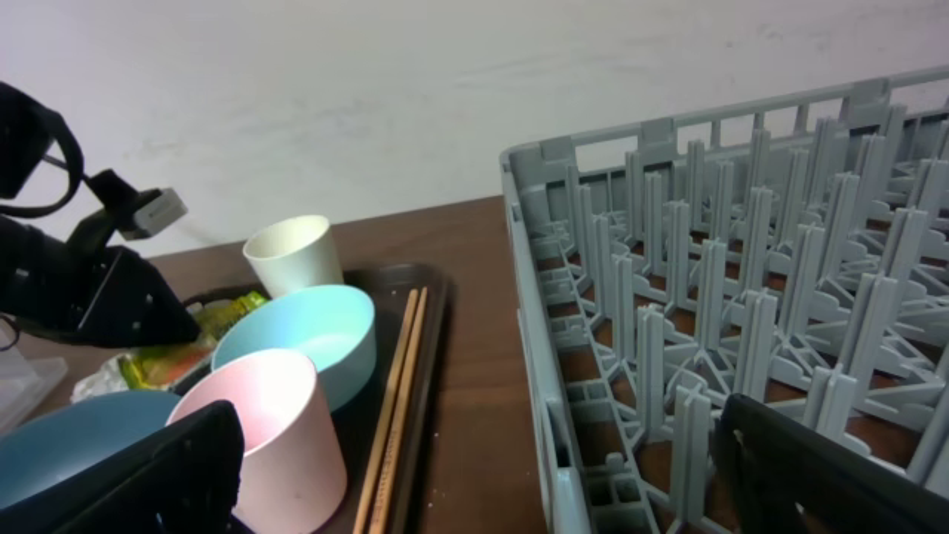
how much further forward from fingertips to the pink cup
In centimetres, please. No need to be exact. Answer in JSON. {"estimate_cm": 9}
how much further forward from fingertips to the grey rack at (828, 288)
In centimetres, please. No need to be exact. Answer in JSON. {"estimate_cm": 23}
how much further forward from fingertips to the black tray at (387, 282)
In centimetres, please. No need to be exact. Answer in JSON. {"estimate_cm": 35}
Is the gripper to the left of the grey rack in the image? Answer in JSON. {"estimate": true}
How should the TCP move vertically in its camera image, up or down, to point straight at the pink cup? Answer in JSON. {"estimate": "down"}
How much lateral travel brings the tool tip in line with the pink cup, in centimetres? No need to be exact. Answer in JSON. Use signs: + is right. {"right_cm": -9}
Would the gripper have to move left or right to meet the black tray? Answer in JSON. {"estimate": "left"}
